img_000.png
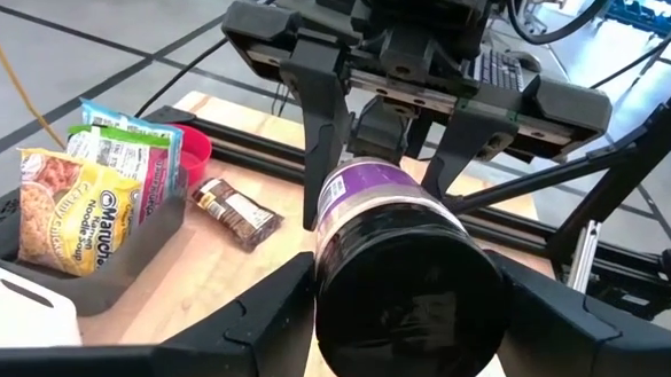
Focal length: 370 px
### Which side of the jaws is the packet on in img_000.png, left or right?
left

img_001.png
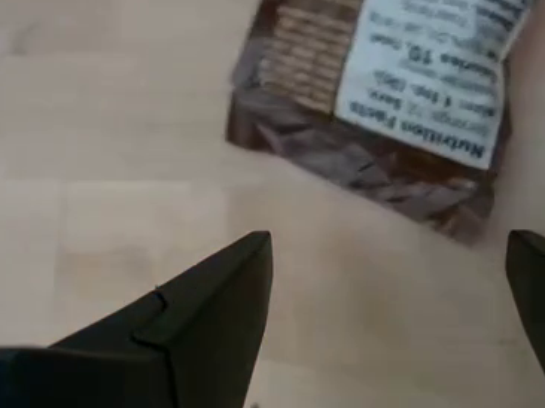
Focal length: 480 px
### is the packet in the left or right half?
right

